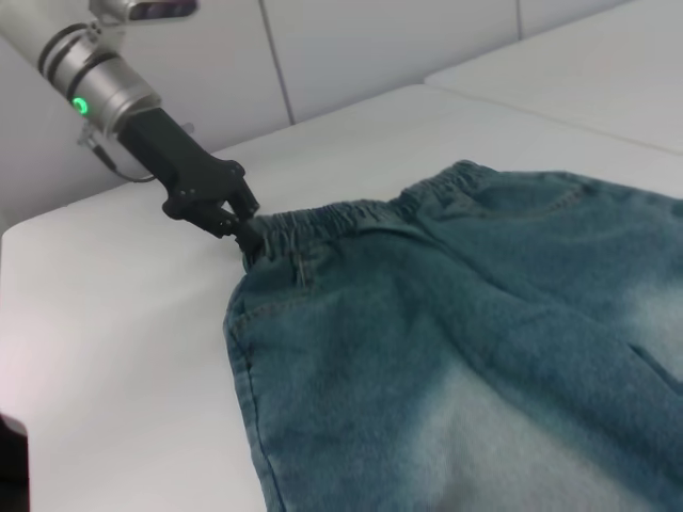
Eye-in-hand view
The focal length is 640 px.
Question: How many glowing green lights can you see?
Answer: Just one

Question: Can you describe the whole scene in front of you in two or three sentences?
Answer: A blue denim garment with a gathered elastic waistband and faded patches lies on a white surface. A silver robot arm with a black gripper and a glowing green light reaches in from the upper left to the corner of the waistband. Behind it is a pale, panelled backdrop.

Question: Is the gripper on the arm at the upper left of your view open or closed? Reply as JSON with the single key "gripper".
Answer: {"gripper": "closed"}

Question: Is the point at 353,53 nearer than 200 cm to the camera or not?
Answer: Yes

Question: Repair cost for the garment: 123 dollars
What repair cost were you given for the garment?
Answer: 123 dollars

